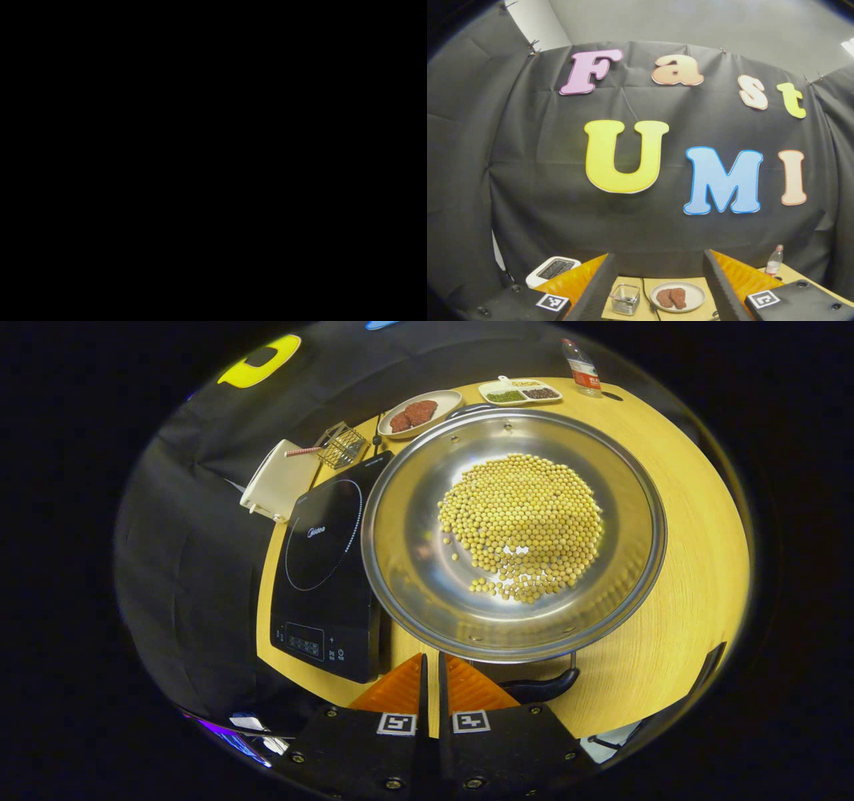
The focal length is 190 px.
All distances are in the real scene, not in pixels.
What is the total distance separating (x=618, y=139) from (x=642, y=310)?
0.775 metres

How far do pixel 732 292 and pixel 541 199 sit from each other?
2.707ft

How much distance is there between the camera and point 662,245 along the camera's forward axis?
0.692 m

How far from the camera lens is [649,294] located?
1.763 feet

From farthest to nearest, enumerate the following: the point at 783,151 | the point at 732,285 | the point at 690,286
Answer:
the point at 783,151 > the point at 690,286 > the point at 732,285

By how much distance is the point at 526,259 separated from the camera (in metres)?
0.664

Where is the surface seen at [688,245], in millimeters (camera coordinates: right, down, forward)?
(204, 416, 688)

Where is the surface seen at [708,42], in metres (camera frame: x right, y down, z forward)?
(0.429, -0.918, 0.912)

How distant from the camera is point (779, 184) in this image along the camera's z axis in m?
0.687

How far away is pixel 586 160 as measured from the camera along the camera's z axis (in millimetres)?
735

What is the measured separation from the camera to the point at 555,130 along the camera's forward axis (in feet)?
2.493

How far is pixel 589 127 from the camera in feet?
2.483

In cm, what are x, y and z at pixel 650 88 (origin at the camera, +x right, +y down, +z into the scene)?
(4.3, -38.5, 79.5)

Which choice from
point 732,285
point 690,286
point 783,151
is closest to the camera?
point 732,285

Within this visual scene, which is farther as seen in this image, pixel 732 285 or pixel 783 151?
pixel 783 151

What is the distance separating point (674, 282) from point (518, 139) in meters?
1.031

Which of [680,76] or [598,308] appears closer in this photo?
[598,308]

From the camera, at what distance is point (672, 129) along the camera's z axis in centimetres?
75.4

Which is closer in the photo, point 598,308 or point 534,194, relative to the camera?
point 598,308

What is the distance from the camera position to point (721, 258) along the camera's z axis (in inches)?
4.53

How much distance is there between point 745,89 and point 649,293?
1.202m

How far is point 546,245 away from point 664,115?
877 millimetres

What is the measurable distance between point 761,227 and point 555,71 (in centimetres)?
141.1
